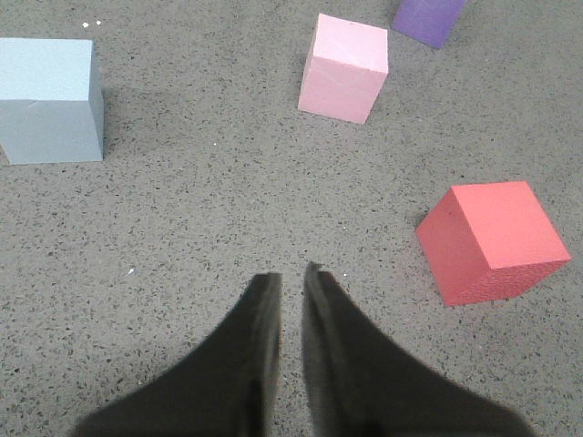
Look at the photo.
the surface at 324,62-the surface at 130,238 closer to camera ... the surface at 130,238
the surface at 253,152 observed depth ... 14 inches
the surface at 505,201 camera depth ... 12 inches
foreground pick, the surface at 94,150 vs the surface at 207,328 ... the surface at 207,328
